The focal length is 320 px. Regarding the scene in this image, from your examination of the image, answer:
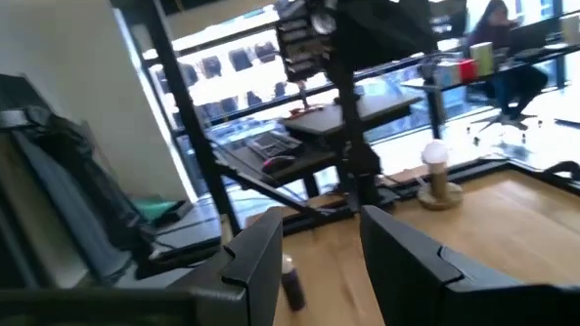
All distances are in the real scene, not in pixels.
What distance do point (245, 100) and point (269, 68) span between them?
0.444 meters

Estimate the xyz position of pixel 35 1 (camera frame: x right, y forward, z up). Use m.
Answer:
(-2.391, 3.006, 1.521)

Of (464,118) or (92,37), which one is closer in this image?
(92,37)

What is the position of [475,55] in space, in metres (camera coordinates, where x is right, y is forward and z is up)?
(1.323, 2.211, 0.769)

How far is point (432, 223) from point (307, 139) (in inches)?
28.21

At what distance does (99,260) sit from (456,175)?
2800 millimetres

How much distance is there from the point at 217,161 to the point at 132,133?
3178 millimetres

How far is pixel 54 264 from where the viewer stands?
8.218 feet

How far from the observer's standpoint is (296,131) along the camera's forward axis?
1398 millimetres

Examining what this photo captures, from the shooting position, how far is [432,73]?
251.4cm

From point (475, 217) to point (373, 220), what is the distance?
2.219 feet

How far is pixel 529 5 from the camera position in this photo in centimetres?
360.4

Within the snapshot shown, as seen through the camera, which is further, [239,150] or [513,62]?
[513,62]

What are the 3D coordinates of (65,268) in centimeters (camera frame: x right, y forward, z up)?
(-183.1, 259.6, -86.4)

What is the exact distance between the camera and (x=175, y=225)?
3.389m

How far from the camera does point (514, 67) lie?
2221 millimetres

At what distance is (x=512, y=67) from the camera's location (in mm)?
2221

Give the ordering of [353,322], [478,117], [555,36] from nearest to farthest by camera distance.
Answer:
[353,322] → [555,36] → [478,117]

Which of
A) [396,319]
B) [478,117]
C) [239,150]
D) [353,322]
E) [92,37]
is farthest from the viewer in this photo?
[478,117]

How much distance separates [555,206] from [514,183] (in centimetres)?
12.5

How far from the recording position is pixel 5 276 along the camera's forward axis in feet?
7.257

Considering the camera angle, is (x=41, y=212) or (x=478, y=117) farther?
(x=478, y=117)

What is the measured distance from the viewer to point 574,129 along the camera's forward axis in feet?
9.083
